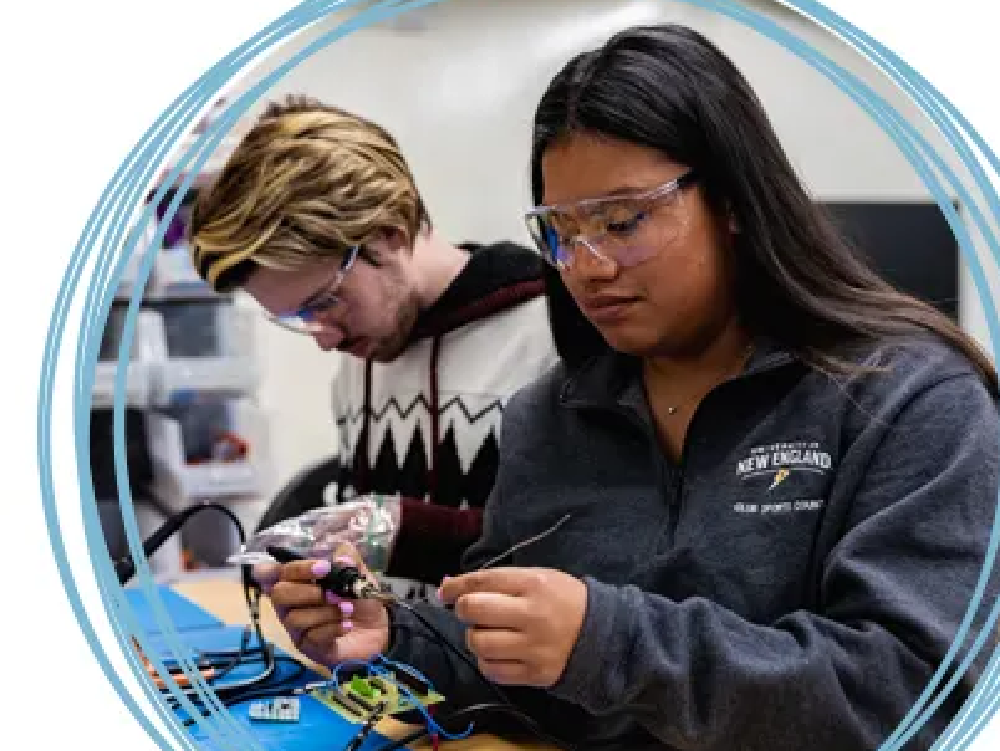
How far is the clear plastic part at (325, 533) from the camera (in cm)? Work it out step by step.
Opposite edges: (230, 556), (388, 562)
Physical size ≈ 17.5 cm
Apparent size = √((388 − 230)² + (562 − 556)²) = 158 px
Focal length ≈ 1340 px
Distance = focal length × physical size / apparent size = 1340 × 17.5 / 158 = 148.4 cm
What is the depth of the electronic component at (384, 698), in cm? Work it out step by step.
Opposite edges: (307, 688), (443, 701)
Physical size ≈ 13.6 cm
Apparent size = √((443 − 307)² + (701 − 688)²) = 137 px
Distance = focal length × physical size / apparent size = 1340 × 13.6 / 137 = 133.0 cm
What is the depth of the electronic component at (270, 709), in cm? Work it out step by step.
Opposite edges: (247, 709), (300, 709)
Physical size ≈ 5.4 cm
Apparent size = 300 − 247 = 53 px
Distance = focal length × physical size / apparent size = 1340 × 5.4 / 53 = 136.5 cm
